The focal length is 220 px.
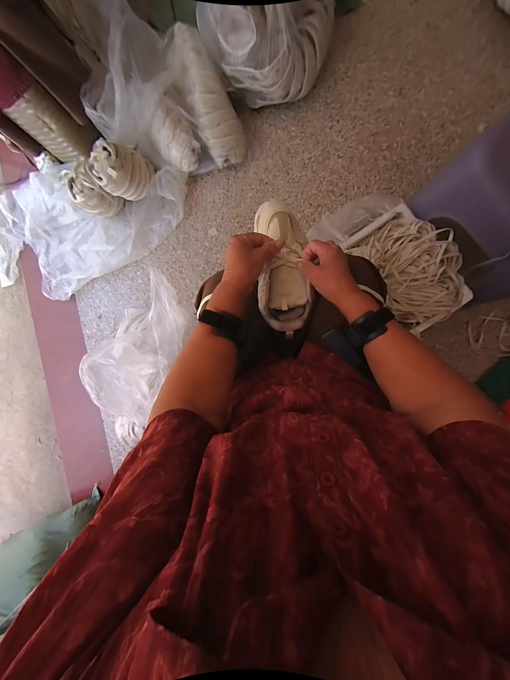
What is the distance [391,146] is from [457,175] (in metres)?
0.406

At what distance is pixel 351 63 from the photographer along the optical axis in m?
0.795

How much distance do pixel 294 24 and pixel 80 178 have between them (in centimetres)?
79.9

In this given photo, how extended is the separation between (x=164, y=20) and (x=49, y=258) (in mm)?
1049

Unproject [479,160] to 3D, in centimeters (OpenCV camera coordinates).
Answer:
(49.0, -39.3, 48.1)

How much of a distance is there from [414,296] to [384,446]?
54.4 centimetres

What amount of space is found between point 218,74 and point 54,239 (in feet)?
2.823

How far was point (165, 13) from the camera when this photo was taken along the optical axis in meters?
0.856

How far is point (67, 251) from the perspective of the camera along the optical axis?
0.885 metres

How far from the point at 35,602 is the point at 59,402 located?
3.502 feet

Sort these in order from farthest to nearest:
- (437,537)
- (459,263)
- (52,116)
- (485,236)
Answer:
(52,116)
(459,263)
(485,236)
(437,537)

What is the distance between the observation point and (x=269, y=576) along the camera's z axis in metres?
0.140

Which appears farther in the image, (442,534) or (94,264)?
(94,264)

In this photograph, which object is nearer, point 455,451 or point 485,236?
point 455,451

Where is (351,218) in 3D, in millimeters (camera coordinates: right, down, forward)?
(295, -373, 673)

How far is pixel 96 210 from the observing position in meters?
0.798

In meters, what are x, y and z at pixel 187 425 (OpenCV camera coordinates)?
(-0.077, 0.097, 0.251)

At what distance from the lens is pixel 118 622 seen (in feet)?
0.393

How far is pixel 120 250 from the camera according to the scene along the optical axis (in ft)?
2.838

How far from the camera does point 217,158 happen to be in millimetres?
790

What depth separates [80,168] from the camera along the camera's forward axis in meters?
0.730

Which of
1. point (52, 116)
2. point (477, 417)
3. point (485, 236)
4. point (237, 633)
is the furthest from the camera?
point (52, 116)

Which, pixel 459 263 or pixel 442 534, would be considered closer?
pixel 442 534
